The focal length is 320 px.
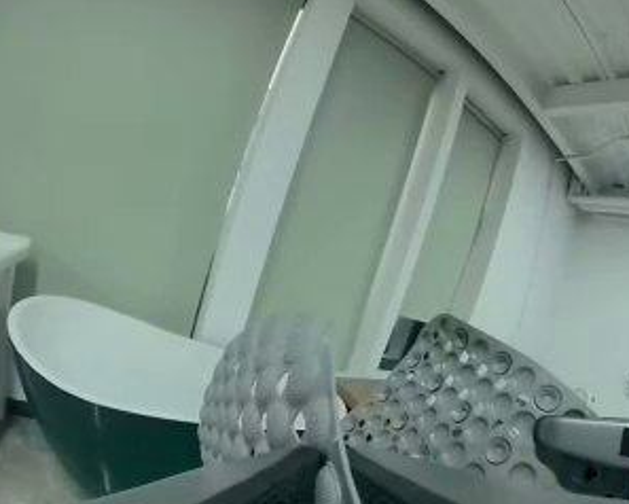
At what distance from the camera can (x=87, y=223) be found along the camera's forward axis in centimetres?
125.1

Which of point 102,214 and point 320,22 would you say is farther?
point 320,22

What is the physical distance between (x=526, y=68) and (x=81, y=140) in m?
2.696

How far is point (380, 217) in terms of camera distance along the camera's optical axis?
194.5cm

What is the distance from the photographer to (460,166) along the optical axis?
7.288 feet

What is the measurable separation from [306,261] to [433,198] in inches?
33.90

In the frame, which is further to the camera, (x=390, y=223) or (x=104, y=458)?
(x=390, y=223)

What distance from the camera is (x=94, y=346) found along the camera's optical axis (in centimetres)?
107.4

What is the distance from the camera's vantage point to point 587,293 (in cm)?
254.6

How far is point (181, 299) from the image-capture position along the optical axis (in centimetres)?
148.3

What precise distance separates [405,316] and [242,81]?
5.888 feet

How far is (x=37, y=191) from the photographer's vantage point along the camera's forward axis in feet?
3.712

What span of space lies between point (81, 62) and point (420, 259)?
222.3 cm

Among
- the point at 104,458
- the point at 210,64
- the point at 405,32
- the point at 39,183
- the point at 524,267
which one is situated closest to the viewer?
the point at 104,458

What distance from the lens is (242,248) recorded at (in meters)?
1.468

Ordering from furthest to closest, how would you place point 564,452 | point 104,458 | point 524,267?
point 524,267 → point 104,458 → point 564,452

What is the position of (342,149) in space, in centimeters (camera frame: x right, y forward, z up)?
(15.3, 177.5, 58.1)

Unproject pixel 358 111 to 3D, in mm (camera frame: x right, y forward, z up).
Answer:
(253, 1785, 818)

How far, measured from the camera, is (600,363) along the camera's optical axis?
225.2 centimetres

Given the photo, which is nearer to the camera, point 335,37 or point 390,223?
point 335,37

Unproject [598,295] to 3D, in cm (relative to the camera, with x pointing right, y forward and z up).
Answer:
(273.2, 245.8, -35.8)

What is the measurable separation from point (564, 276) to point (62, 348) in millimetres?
3918

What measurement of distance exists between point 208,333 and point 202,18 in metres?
1.518
